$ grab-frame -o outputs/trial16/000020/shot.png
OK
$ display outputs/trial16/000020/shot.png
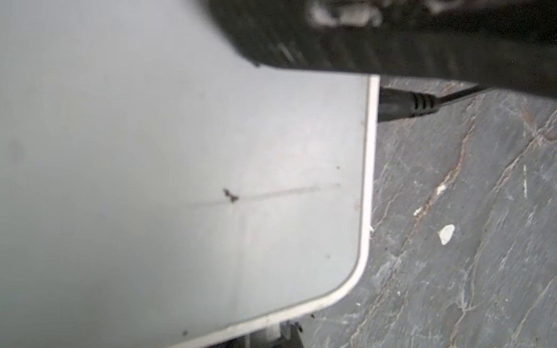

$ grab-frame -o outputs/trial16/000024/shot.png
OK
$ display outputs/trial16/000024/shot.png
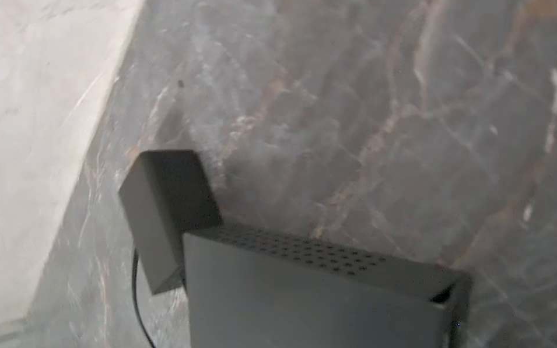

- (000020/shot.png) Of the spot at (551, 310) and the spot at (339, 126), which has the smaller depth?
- The spot at (339, 126).
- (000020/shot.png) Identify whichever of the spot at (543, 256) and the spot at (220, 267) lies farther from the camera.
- The spot at (543, 256).
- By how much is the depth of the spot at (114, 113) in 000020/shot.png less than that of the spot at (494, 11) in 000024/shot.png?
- 3.4cm.
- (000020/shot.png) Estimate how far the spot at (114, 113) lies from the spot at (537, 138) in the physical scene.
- 15.8cm.
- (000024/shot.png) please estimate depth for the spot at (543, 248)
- 8.3cm.
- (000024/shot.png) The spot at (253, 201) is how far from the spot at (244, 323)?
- 4.9cm.
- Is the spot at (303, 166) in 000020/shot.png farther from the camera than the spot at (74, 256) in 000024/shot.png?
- Nope.
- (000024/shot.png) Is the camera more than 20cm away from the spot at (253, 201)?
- Nope.
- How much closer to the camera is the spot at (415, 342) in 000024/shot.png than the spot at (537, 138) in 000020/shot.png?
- 6.6cm.
